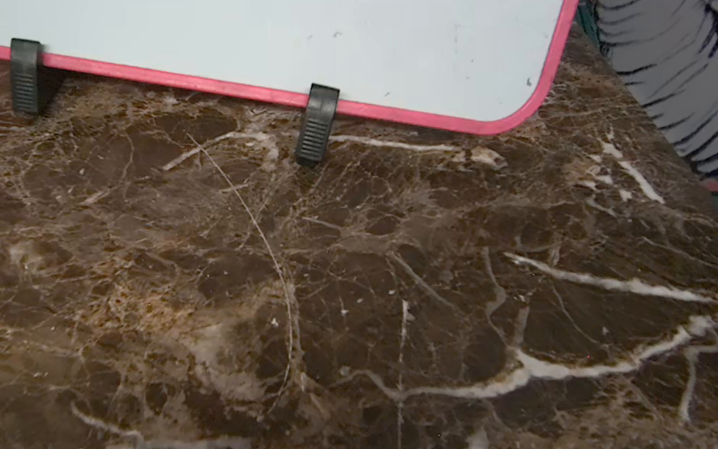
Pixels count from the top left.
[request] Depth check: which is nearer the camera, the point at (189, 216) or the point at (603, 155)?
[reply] point at (189, 216)
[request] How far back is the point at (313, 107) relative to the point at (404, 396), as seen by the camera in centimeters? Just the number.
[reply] 3.3
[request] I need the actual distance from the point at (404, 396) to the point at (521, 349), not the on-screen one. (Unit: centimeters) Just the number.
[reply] 5.1
